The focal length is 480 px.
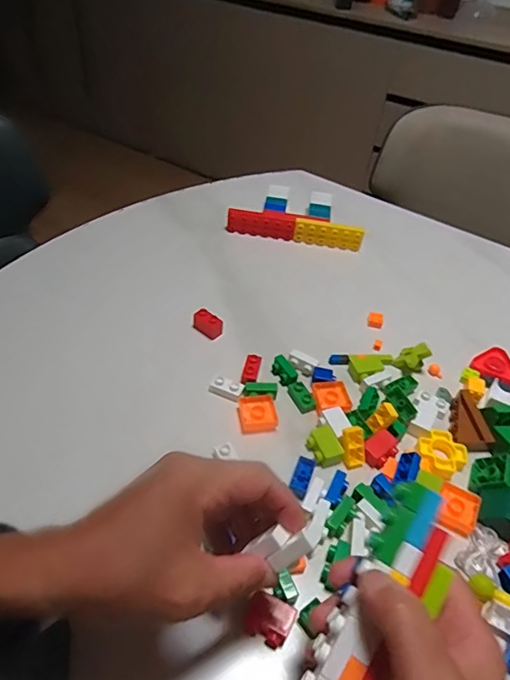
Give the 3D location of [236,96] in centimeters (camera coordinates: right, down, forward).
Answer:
(-6.0, -80.6, 159.9)

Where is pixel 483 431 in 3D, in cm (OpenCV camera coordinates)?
(21.8, 8.8, 45.5)

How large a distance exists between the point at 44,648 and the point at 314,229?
0.551 meters

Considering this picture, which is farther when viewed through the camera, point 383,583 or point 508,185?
point 508,185

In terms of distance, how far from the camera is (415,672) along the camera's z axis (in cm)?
20.7

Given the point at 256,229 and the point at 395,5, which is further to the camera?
the point at 395,5

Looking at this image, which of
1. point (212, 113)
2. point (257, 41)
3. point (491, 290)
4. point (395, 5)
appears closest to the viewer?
point (491, 290)

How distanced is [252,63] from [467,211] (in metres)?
0.833

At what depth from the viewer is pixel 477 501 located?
395mm

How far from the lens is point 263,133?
5.806ft

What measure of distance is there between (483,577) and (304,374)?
23.3 cm

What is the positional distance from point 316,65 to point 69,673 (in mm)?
1671

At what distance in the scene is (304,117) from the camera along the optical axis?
65.10 inches

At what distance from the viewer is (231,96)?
1598mm

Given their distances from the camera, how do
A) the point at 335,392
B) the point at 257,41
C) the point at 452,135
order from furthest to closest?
the point at 257,41 → the point at 452,135 → the point at 335,392

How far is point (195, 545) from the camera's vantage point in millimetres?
244

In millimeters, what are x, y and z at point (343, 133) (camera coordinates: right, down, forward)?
(315, -735, 1711)

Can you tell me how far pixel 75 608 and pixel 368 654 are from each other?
5.87 inches

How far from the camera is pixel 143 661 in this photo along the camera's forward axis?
301 mm

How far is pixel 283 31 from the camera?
141.8cm

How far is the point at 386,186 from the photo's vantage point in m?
1.156

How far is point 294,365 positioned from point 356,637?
0.281m

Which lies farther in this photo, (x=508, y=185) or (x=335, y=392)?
(x=508, y=185)
